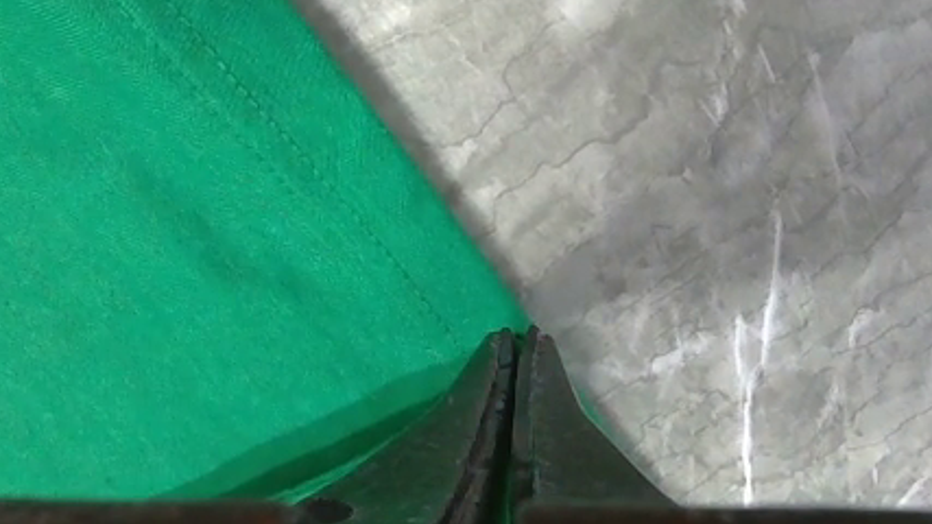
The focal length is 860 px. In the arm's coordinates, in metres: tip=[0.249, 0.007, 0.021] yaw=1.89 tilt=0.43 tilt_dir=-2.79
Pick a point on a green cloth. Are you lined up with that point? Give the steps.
Green cloth: pixel (147, 263)
Where the gripper would land: (524, 314)
Gap right in the picture ≈ -0.069 m
Gap up in the picture ≈ 0.011 m
Picture right, in the arm's axes = (cos(yaw), sin(yaw)) = (cos(1.89), sin(1.89)) = (-0.314, 0.949)
Picture up, in the arm's axes = (-sin(yaw), cos(yaw)) = (-0.949, -0.314)
Move = gap right × picture right + gap up × picture up = -0.069 × (-0.314, 0.949) + 0.011 × (-0.949, -0.314) = (0.011, -0.069) m
New position = tip + move = (0.249, 0.007) + (0.011, -0.069) = (0.260, -0.062) m
Distance to move = √(0.011² + (-0.069)²) = 0.070 m
Lined up (within 0.02 m)? 0.070 ≥ 0.02, so no
